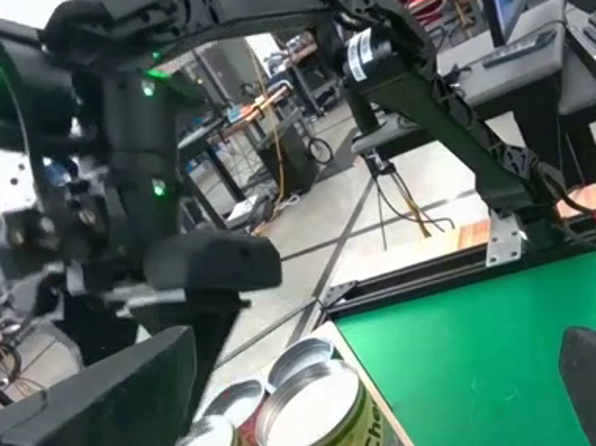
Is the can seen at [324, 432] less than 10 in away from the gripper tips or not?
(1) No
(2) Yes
(2)
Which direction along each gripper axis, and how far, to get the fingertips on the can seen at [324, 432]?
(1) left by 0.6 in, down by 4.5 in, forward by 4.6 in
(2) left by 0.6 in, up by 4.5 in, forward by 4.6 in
(1)
